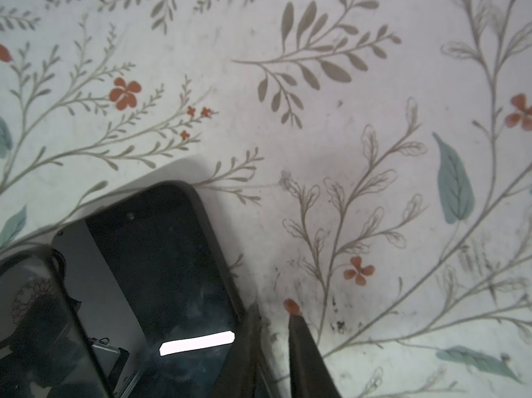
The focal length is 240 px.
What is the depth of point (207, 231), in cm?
9.9
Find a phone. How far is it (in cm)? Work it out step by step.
Position in the image: (149, 281)
Edges: (90, 337), (229, 274)
Size in pixels = sqrt((229 - 90)^2 + (337 - 274)^2) = 153 px
Actual size: about 6.9 cm
Distance from the camera = focal length * actual size / size in pixels = 240 * 6.9 / 153 = 10.8 cm
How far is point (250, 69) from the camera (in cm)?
10.2
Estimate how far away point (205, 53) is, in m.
0.103
